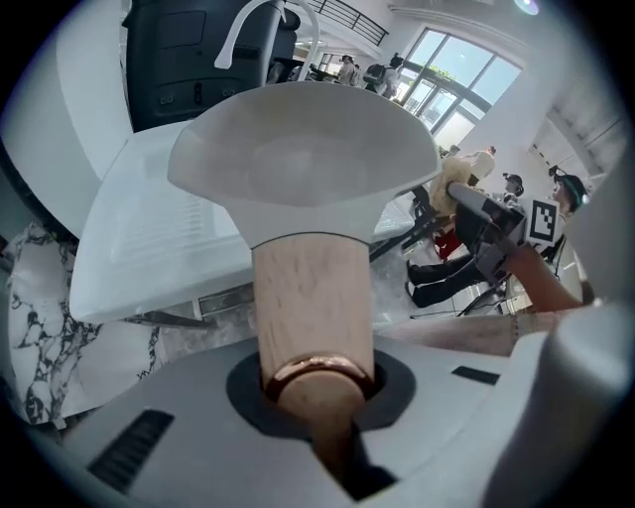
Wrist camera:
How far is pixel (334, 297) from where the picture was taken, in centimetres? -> about 5.9cm
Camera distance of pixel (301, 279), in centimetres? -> about 6.0cm
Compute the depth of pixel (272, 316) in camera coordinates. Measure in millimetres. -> about 59mm
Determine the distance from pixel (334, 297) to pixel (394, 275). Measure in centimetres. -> about 156.1cm
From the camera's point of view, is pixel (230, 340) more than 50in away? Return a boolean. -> false
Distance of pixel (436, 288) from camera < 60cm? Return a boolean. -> false
